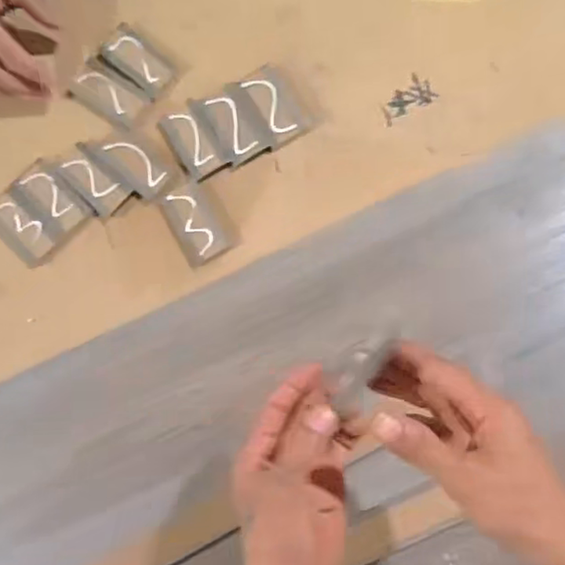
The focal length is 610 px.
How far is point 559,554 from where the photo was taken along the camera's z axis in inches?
12.17

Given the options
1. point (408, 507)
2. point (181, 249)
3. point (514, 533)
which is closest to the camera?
point (514, 533)

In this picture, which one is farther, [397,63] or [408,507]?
[397,63]

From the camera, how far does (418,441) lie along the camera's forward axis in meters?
0.332

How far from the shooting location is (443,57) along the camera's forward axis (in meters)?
0.630

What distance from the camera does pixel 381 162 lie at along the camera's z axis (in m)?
0.606

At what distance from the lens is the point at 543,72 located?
2.065ft

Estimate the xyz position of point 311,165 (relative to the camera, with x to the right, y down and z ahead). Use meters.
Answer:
(0.030, -0.111, 0.613)

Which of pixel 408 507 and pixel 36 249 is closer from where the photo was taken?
pixel 408 507

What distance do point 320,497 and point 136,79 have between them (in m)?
0.475

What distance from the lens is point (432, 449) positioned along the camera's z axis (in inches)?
13.10

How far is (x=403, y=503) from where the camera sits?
1.701ft

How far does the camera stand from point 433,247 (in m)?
0.571

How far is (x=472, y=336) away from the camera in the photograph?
55.1 cm

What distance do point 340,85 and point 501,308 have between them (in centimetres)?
26.8

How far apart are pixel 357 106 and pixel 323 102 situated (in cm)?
3.3

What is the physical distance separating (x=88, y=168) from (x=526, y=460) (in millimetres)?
500

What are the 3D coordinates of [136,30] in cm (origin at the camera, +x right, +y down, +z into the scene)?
(-14.7, -25.4, 67.4)

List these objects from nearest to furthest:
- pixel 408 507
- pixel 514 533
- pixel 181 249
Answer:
pixel 514 533, pixel 408 507, pixel 181 249

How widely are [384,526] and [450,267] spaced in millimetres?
242

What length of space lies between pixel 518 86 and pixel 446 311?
24.3 cm

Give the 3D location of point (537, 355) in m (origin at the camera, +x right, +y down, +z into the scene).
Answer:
(0.232, 0.067, 0.539)
